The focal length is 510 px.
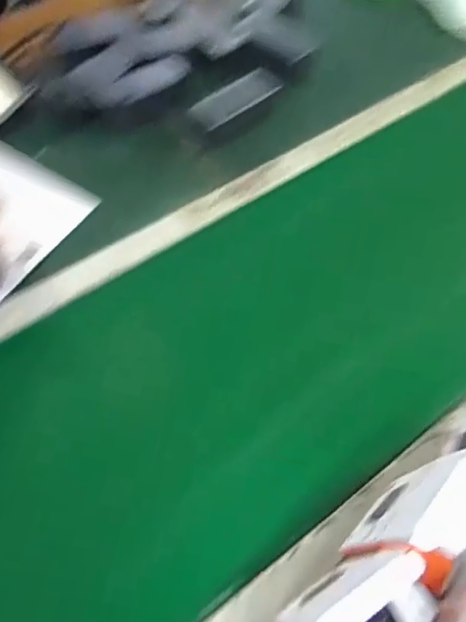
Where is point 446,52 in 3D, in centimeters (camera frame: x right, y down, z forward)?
(44.2, -53.4, 110.4)

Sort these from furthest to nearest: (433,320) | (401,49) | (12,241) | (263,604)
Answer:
(401,49)
(433,320)
(12,241)
(263,604)

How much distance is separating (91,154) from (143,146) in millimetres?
81

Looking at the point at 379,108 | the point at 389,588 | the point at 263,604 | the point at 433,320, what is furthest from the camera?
the point at 379,108

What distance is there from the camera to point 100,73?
2.635ft

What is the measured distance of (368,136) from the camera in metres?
0.820

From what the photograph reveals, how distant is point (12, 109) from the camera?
0.764m

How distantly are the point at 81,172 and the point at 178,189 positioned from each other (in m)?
0.151

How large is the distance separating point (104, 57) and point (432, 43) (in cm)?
69.8

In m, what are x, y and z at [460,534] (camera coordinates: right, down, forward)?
(0.182, 0.180, 0.401)

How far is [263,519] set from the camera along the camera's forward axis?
567 millimetres

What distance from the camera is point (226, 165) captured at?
86.0 cm

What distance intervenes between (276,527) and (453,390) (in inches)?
13.01

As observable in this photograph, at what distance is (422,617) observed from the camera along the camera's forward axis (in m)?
0.367

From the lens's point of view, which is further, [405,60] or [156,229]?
[405,60]

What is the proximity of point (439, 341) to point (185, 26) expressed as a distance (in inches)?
26.08

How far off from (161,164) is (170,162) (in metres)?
0.014

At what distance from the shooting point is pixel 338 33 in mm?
1090

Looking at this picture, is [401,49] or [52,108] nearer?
[52,108]

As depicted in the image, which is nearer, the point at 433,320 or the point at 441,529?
the point at 441,529

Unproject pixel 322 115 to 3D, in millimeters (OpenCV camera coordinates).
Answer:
(202, -439, 1184)

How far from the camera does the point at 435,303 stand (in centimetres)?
75.0

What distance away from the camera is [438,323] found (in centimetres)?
74.4
